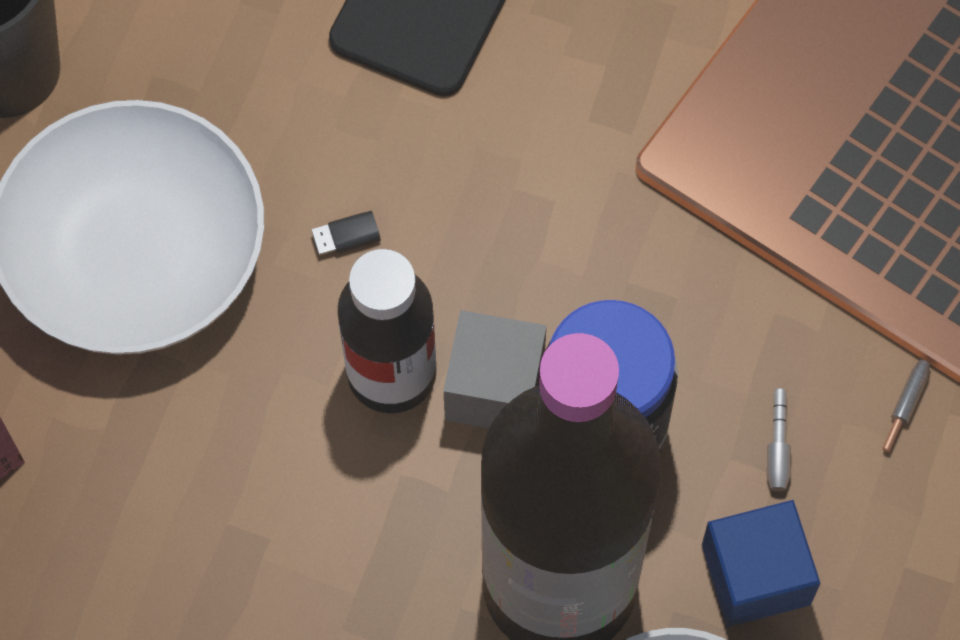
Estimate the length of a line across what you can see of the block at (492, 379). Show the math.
Physical size ≈ 5.7 cm
Endpoints: (484, 426), (503, 318)
Apparent size = sqrt((503 - 484)^2 + (426 - 318)^2) = 110 px
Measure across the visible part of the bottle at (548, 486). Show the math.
Physical size ≈ 7.4 cm
Endpoints: (481, 486), (657, 486)
Apparent size = 657 - 481 = 176 px
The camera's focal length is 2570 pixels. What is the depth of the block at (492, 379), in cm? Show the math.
Distance = focal length * physical size / apparent size = 2570 * 5.7 / 110 = 133.2 cm
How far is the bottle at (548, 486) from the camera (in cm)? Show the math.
Distance = focal length * physical size / apparent size = 2570 * 7.4 / 176 = 108.1 cm
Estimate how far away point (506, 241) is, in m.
1.326
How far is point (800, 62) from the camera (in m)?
1.349
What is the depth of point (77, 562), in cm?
126.5
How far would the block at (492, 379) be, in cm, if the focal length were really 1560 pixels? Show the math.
Distance = focal length * physical size / apparent size = 1560 * 5.7 / 110 = 80.8 cm
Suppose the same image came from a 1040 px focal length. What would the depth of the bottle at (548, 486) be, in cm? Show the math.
Distance = focal length * physical size / apparent size = 1040 * 7.4 / 176 = 43.7 cm
